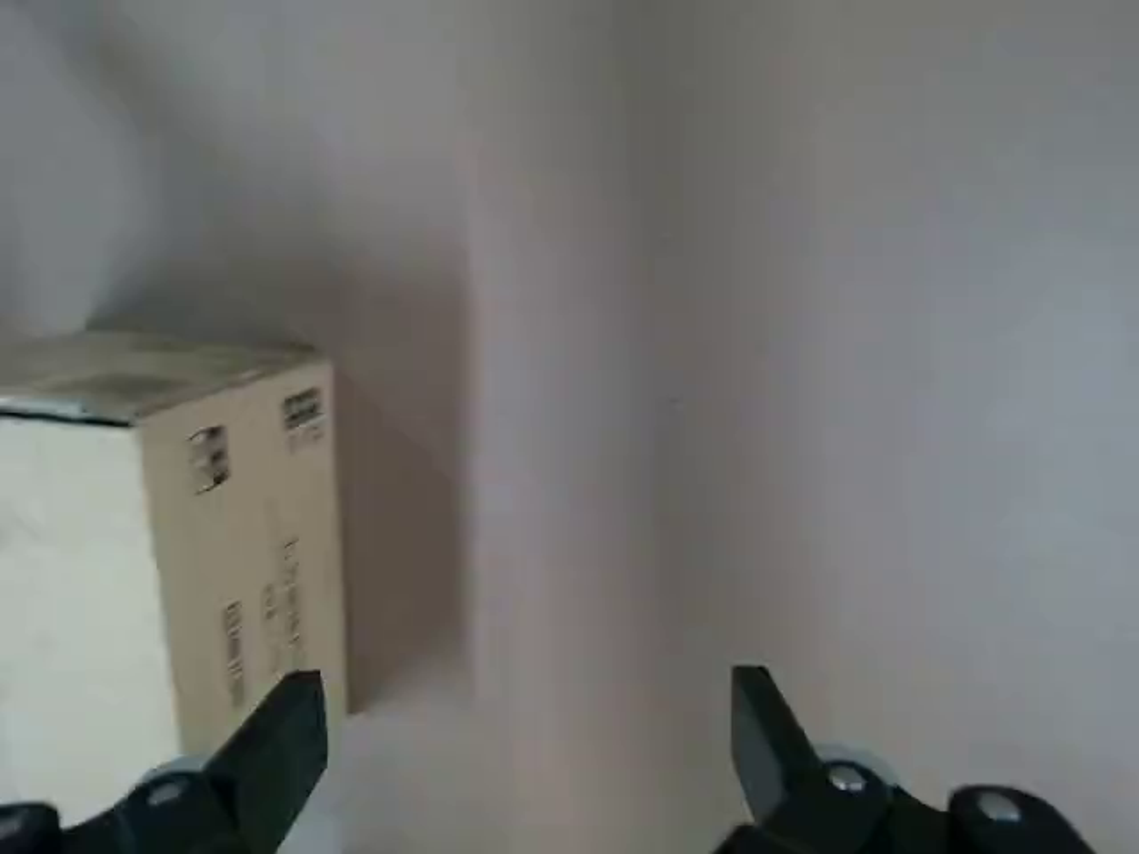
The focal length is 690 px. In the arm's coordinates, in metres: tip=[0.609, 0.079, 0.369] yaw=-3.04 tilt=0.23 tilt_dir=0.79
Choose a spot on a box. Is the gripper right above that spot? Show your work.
Box: pixel (232, 534)
Going straight down, the gripper lands at: (652, 377)
Offset right in the picture ≈ -0.255 m
Offset up in the picture ≈ -0.084 m
Picture right, in the arm's axes = (cos(yaw), sin(yaw)) = (cos(-3.04), sin(-3.04)) = (-0.995, -0.101)
Picture up, in the arm's axes = (-sin(yaw), cos(yaw)) = (0.101, -0.995)
Move = offset right × picture right + offset up × picture up = -0.255 × (-0.995, -0.101) + (-0.084) × (0.101, -0.995) = (0.245, 0.109) m
New position = tip + move = (0.609, 0.079) + (0.245, 0.109) = (0.854, 0.188) m
Distance to move = √(0.245² + 0.109²) = 0.268 m
Lined up (within 0.02 m)? 0.268 ≥ 0.02, so no
